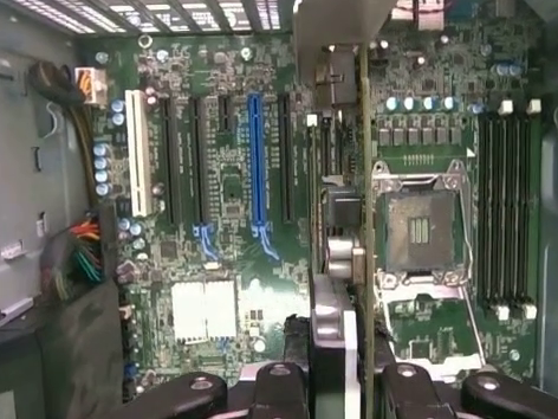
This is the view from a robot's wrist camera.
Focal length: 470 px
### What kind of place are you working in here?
Inside an open desktop computer case.

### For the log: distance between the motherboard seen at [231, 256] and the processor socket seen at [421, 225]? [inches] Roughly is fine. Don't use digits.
Six inches.

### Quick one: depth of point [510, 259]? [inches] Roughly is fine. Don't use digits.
Thirteen inches.

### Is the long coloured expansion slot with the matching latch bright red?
No, it's blue.

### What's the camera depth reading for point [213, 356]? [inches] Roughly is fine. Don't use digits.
Fourteen inches.

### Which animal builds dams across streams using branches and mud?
Beavers build dams from branches and mud.

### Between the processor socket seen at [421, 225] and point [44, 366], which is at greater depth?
The processor socket seen at [421, 225].

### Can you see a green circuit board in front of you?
Yes, you're looking at one.

